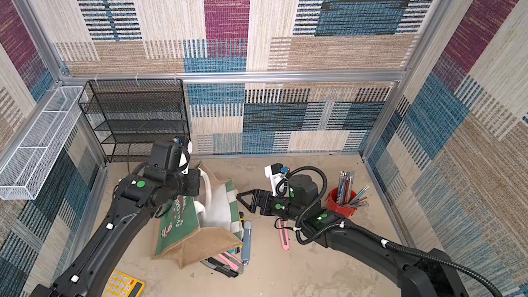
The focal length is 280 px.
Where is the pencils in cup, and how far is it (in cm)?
(345, 179), 94.8 cm
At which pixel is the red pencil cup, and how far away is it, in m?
(332, 200), 0.935 m
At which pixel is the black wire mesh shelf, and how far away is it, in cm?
(123, 122), 112.4 cm
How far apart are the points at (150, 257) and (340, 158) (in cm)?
91.8
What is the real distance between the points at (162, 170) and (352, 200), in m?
0.700
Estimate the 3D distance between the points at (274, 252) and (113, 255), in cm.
61.5
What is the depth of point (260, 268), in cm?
90.6
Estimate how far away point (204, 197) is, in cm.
89.3
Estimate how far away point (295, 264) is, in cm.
91.3
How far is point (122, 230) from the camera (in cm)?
47.3
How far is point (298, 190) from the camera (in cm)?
65.4
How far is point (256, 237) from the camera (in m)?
0.974
